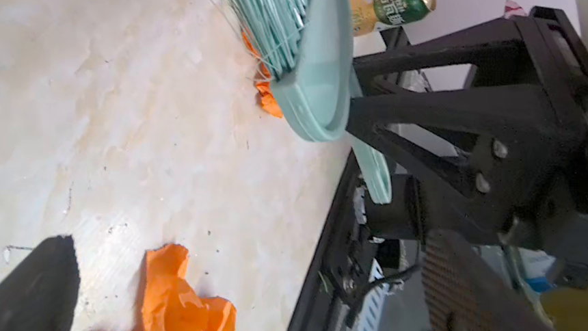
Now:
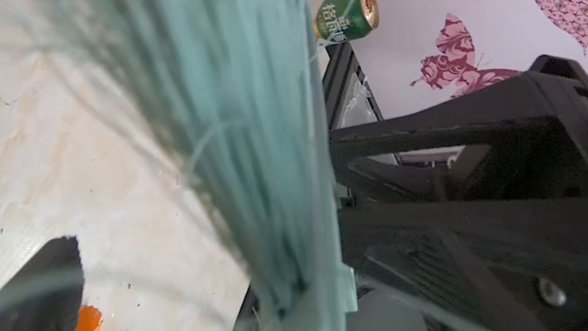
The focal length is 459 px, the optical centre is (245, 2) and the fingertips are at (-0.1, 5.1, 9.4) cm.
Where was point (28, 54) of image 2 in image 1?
[121, 21]
